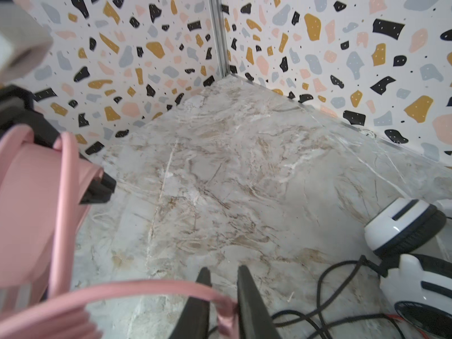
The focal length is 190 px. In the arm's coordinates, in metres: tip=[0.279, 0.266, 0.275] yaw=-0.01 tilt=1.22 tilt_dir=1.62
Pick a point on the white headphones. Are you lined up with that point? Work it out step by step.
White headphones: at (440, 297)
Spot straight below the gripper: (250, 330)
Offset right in the picture: about 0.211 m
Offset up in the picture: about 0.016 m
Picture right, in the arm's axes = (cos(yaw), sin(yaw)) = (cos(-0.01), sin(-0.01)) = (1.000, -0.010)
Picture up, in the arm's axes = (-sin(yaw), cos(yaw)) = (0.010, 1.000)
Move = offset right * picture right + offset up * picture up = 0.211 * (1.000, -0.010) + 0.016 * (0.010, 1.000) = (0.211, 0.014) m
New position = tip + move = (0.279, 0.266) + (0.211, 0.014) = (0.490, 0.280) m
Length of the move = sqrt(0.211^2 + 0.014^2) = 0.211 m
Lined up (within 0.02 m)? 0.211 >= 0.02, so no
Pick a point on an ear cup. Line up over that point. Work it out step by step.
Ear cup: at (429, 224)
Spot straight below the gripper: (250, 330)
Offset right in the picture: about 0.240 m
Offset up in the picture: about 0.087 m
Picture right, in the arm's axes = (cos(yaw), sin(yaw)) = (cos(-0.01), sin(-0.01)) = (1.000, -0.010)
Picture up, in the arm's axes = (-sin(yaw), cos(yaw)) = (0.010, 1.000)
Move = offset right * picture right + offset up * picture up = 0.240 * (1.000, -0.010) + 0.087 * (0.010, 1.000) = (0.241, 0.085) m
New position = tip + move = (0.279, 0.266) + (0.241, 0.085) = (0.520, 0.351) m
Length of the move = sqrt(0.241^2 + 0.085^2) = 0.256 m
Already lined up (within 0.02 m)? 0.256 >= 0.02, so no
